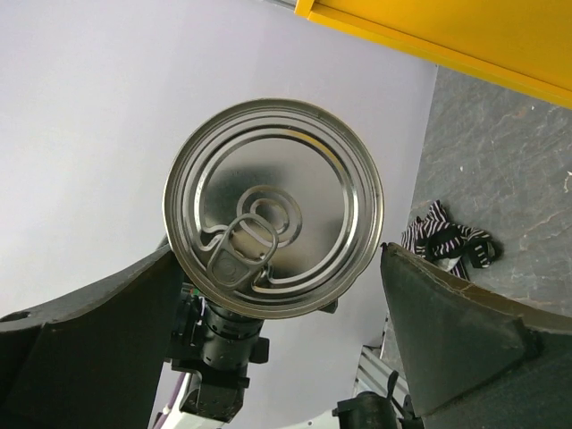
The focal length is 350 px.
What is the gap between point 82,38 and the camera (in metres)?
0.72

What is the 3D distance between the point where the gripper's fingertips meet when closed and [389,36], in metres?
0.24

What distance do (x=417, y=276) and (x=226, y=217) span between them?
7.2cm

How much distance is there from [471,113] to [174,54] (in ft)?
1.98

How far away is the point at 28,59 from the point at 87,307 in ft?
2.77

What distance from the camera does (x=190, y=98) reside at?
75.0 cm

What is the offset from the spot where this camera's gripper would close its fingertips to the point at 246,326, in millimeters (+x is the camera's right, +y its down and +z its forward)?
(-32, 77, 145)

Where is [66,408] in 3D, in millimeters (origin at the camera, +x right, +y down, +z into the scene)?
(-46, 40, 72)

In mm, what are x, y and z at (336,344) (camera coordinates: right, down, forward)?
(113, 288, 777)

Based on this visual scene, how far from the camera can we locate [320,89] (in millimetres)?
798

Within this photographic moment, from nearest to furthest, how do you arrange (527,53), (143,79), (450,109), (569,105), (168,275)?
(168,275), (527,53), (569,105), (450,109), (143,79)

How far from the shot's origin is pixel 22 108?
0.69 meters

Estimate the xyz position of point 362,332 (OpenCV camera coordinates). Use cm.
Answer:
(17.3, 26.3, 78.6)

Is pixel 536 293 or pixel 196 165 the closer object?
pixel 196 165

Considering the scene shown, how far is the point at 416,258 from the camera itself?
4.93 inches

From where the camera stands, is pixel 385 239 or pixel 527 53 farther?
pixel 385 239

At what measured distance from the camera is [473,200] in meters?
0.54

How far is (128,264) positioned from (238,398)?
0.47 m

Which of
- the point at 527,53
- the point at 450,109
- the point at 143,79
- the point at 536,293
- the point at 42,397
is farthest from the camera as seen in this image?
the point at 143,79

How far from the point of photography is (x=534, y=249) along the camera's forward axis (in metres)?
0.41

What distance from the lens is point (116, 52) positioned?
0.73 m

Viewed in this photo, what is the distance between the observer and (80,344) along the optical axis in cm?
7.5

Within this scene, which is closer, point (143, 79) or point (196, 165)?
point (196, 165)

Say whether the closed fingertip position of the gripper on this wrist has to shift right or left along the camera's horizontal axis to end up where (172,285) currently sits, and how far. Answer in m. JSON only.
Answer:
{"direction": "left", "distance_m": 0.042}

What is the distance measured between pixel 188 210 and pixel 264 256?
0.03 metres

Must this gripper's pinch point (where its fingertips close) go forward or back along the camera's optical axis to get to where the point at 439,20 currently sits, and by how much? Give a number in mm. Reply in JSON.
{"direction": "forward", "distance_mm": 120}

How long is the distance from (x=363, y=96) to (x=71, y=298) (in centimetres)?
81.9
